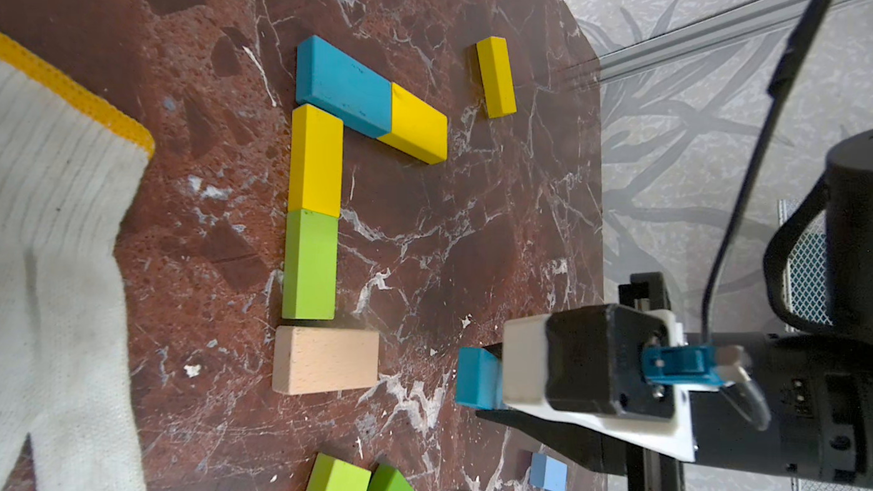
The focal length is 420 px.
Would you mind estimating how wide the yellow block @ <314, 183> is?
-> 2.6 centimeters
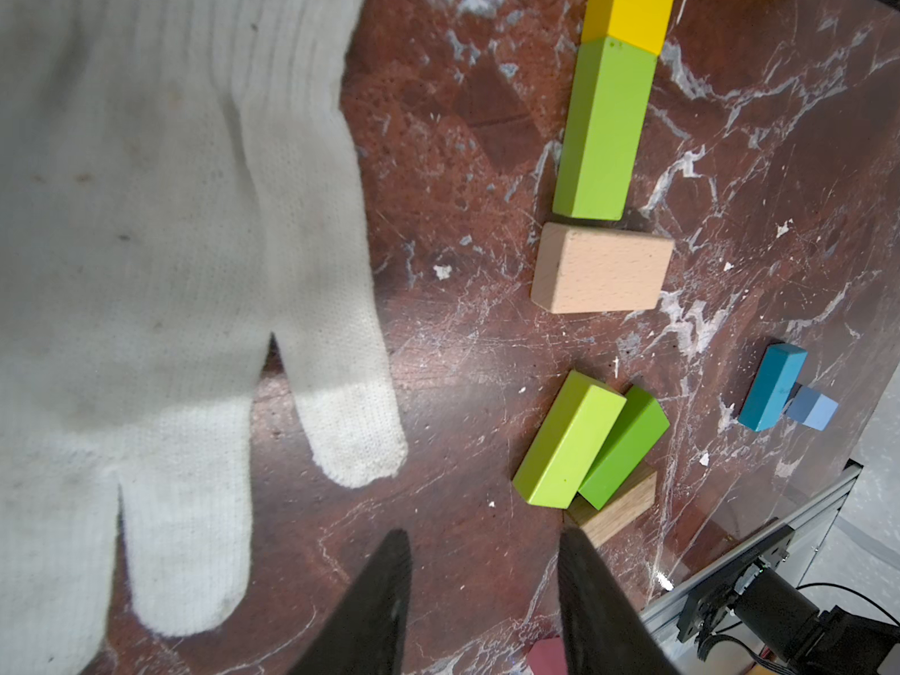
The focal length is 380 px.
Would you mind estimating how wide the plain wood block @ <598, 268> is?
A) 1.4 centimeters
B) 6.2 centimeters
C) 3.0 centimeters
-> C) 3.0 centimeters
